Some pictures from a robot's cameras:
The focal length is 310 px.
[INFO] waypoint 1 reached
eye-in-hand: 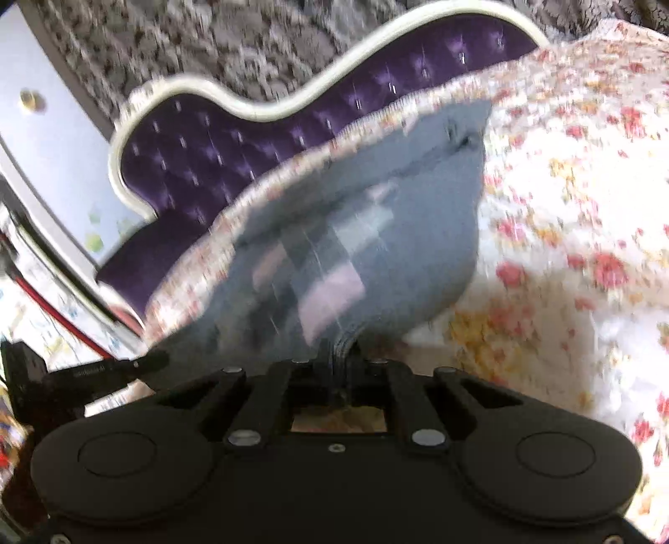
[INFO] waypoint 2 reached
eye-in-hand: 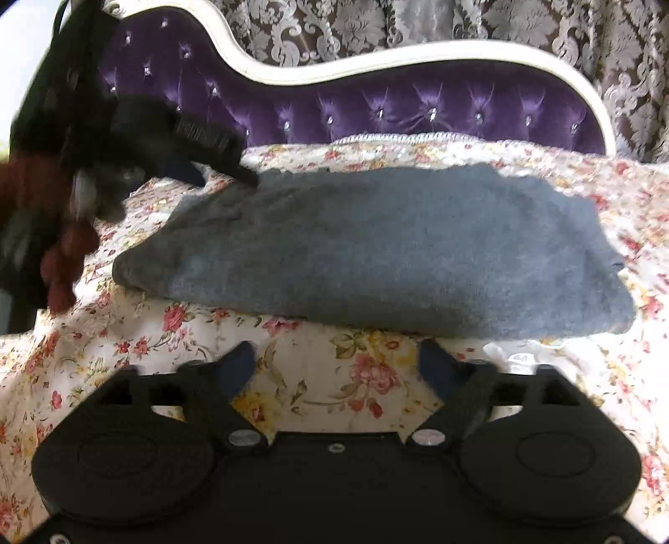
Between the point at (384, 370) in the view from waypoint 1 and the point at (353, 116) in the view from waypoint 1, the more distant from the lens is the point at (353, 116) in the view from waypoint 1.
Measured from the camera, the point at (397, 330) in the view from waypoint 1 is 0.18 m away.
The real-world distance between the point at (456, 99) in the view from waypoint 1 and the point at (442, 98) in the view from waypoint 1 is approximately 0.05 m.
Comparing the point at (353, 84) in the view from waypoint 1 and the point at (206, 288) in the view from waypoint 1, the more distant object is the point at (353, 84) in the view from waypoint 1.
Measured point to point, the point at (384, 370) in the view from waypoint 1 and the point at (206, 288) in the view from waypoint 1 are 0.42 m apart.
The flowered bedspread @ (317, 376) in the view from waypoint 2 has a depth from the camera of 0.15 m.
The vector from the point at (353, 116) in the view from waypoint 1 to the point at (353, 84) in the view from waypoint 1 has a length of 0.08 m.
